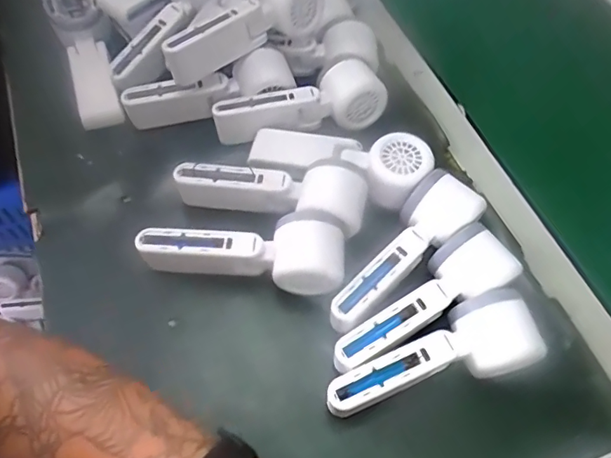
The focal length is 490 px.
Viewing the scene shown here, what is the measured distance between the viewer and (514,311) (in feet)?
1.164

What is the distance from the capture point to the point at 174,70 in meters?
0.479

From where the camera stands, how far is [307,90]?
1.510 ft

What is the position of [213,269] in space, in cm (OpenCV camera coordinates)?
(-7.6, 3.4, 40.6)

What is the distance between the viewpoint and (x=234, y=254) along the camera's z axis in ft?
1.271

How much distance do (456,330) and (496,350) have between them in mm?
31

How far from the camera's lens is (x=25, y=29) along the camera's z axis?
0.501 m

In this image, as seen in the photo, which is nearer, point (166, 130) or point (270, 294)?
point (270, 294)

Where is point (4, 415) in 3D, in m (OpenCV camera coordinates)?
(-0.179, 0.111, 0.290)

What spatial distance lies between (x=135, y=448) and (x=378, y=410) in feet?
0.588

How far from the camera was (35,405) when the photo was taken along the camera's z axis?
29.0 centimetres

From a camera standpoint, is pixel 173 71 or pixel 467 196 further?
pixel 173 71

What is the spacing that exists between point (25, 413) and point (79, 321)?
0.516 ft

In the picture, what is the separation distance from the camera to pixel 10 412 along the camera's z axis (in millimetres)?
289

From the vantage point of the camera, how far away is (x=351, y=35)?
50.0 centimetres

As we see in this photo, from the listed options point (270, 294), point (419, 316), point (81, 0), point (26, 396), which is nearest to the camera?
point (26, 396)

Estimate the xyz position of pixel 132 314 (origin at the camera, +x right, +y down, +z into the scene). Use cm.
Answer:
(-15.1, 7.5, 42.6)

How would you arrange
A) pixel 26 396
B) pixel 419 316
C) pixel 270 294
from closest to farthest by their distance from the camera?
pixel 26 396 < pixel 419 316 < pixel 270 294

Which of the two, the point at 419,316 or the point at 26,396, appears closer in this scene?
the point at 26,396

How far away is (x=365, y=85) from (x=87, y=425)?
358 millimetres

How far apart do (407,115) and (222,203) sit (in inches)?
8.68

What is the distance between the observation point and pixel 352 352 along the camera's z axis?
36.0 cm

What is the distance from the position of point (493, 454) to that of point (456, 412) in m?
0.039
